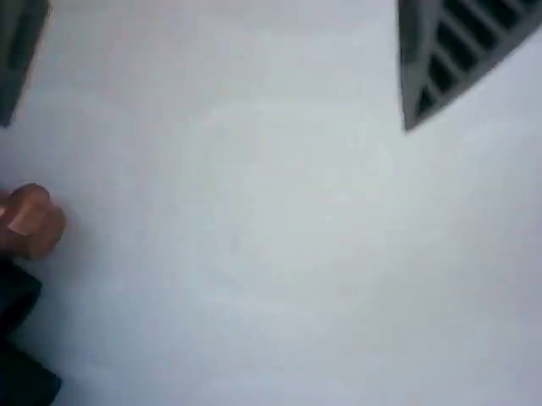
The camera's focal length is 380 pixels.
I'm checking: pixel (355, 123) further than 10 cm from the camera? Yes.
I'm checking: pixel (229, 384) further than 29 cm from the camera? No.
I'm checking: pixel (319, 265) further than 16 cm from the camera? Yes.
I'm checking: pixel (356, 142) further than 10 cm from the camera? Yes.
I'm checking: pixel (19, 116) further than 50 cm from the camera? No.
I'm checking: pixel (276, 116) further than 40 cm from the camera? No.
